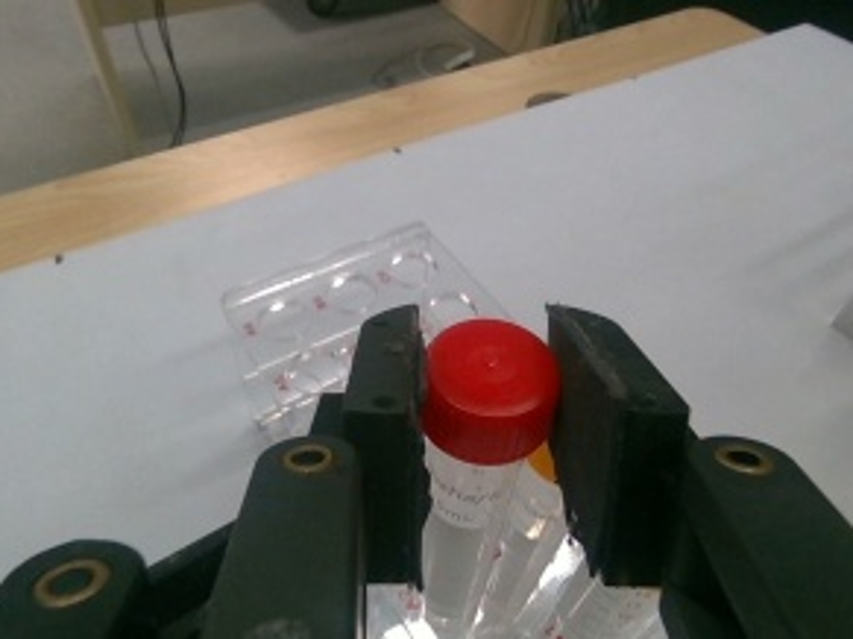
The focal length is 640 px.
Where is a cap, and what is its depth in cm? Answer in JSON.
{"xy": [493, 382], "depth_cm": 9.3}
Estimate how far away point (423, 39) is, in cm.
204.7
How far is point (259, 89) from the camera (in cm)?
180.1
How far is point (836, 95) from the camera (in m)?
0.451
